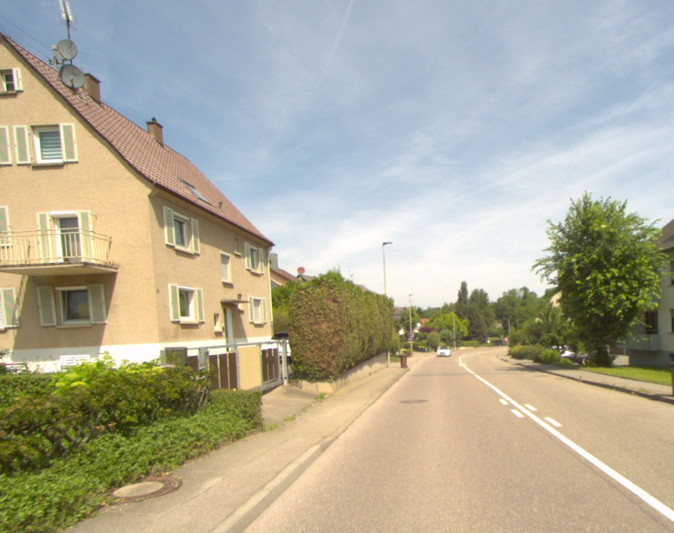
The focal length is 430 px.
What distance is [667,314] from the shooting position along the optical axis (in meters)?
21.1

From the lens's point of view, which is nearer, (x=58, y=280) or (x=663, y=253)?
(x=58, y=280)

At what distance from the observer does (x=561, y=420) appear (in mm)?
8439

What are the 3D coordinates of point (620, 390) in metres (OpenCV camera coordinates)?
(9.39, 3.99, 12.28)

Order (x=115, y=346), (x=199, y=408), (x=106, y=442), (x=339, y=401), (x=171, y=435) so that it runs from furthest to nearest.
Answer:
(x=115, y=346), (x=339, y=401), (x=199, y=408), (x=171, y=435), (x=106, y=442)

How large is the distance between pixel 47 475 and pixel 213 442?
219 cm

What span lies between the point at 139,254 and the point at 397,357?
28343 mm

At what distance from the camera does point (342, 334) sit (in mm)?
14130

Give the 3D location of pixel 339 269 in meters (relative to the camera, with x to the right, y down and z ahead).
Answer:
(0.21, 0.18, 14.72)

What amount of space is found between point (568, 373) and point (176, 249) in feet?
62.0

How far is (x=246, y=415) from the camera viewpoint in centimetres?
760

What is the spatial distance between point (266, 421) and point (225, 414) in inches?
102

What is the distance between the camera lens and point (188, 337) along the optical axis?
17.8 meters

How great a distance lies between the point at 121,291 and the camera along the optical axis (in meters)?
16.6

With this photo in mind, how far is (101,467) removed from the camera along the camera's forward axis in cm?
502

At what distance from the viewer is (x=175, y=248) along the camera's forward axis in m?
18.2

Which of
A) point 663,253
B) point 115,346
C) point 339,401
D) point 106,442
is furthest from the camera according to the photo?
point 663,253

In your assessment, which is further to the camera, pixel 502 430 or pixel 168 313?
pixel 168 313

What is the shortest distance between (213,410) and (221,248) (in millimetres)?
14371

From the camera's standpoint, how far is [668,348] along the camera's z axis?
68.1 feet

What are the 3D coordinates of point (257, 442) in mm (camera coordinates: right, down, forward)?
(-1368, 3134, 7674)

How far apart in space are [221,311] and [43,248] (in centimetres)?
616
